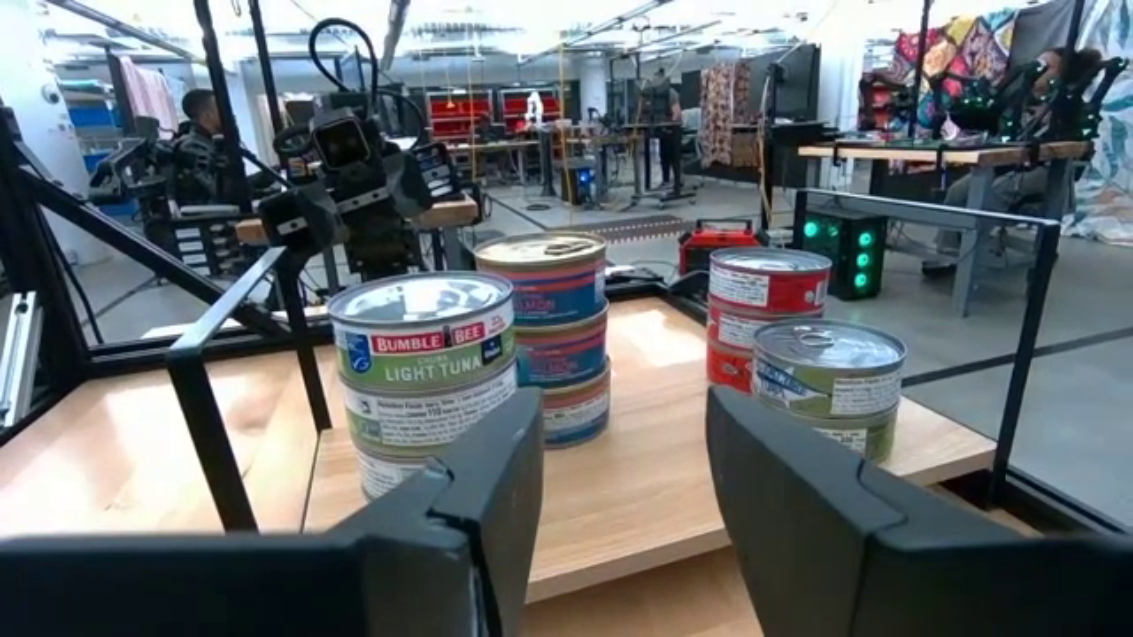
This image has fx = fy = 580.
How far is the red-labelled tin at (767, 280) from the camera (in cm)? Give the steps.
True span ≈ 8.3 cm
Endpoints: (710, 280), (827, 280)
Span in the image = 827 - 710 = 117 px
Depth = focal length * true span / span in the image = 580 * 8.3 / 117 = 41.1 cm
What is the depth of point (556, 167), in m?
4.522
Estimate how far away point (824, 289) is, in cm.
42.7
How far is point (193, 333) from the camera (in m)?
0.212
